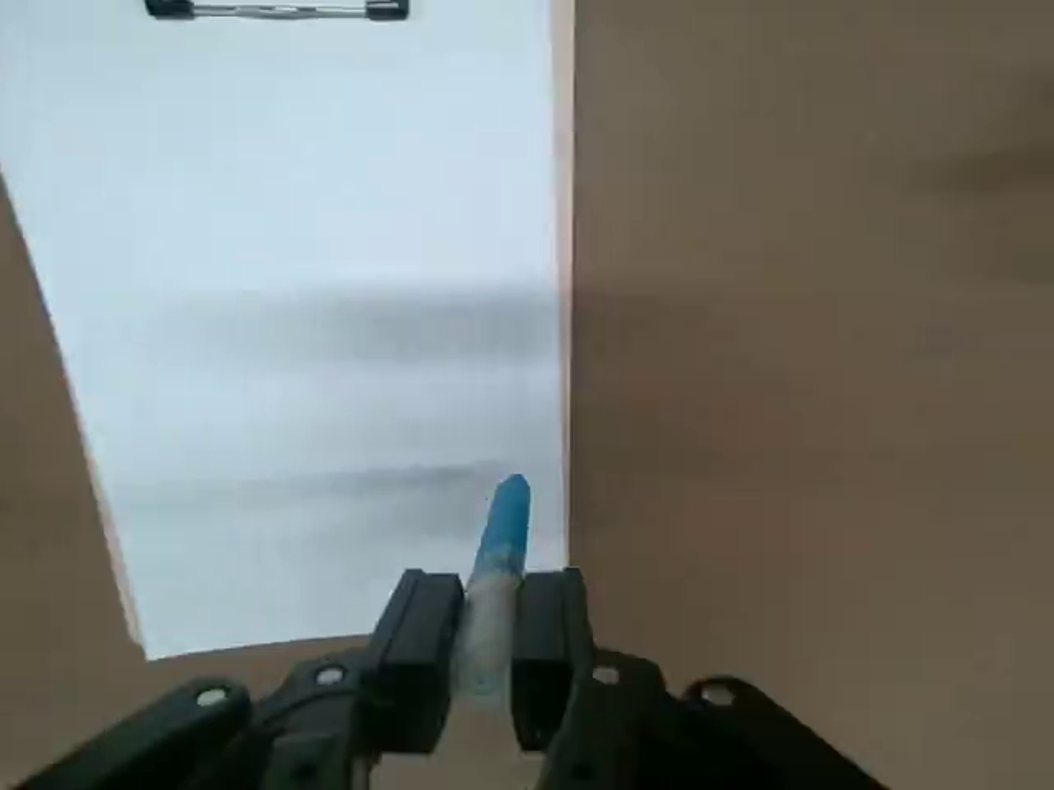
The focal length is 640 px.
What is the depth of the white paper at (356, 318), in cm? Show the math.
Real size ≈ 21.4 cm
Opposite edges: (57, 329), (559, 312)
Size in the image = √((559 - 57)² + (329 - 312)²) = 502 px
Distance = focal length × real size / size in the image = 640 × 21.4 / 502 = 27.3 cm
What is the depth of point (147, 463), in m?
0.29
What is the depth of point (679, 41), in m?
0.26
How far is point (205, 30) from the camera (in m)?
0.24
